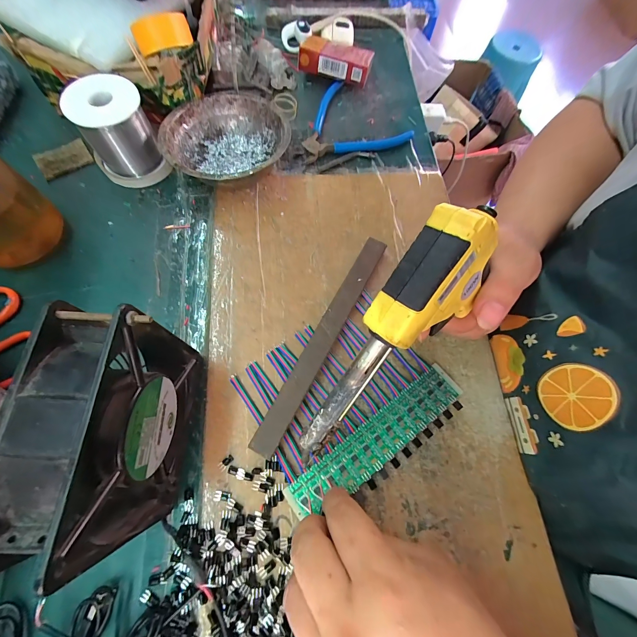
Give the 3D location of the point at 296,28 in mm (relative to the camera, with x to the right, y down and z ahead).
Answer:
(-30, -400, 401)

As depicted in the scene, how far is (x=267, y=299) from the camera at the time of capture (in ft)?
0.902

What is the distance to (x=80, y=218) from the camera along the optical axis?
29.8 centimetres

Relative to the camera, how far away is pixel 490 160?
2.657ft

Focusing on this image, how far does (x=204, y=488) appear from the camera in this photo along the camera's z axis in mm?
221

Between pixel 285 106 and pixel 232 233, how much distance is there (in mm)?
204

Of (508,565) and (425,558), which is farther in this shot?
(508,565)

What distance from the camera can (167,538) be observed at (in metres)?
0.210

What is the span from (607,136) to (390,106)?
237mm

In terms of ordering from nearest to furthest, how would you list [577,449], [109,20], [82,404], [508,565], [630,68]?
[82,404] → [577,449] → [508,565] → [630,68] → [109,20]

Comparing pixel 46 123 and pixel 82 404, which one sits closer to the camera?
pixel 82 404

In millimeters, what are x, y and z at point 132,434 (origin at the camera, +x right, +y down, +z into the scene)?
(-102, 63, 159)

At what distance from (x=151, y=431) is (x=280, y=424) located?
8.7cm

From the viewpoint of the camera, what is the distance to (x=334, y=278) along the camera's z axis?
0.287 metres

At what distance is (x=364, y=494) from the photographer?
227 mm

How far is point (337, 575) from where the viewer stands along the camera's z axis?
14.1 centimetres

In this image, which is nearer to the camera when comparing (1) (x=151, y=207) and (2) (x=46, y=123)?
(1) (x=151, y=207)

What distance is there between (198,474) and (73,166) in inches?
13.63

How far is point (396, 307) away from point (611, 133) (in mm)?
300

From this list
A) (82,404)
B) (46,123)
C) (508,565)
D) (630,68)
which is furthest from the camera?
(46,123)

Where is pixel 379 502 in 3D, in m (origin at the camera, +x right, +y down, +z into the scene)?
(0.047, 0.142, 0.225)

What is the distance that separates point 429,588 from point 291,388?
141mm

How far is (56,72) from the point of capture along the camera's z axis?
29.0cm
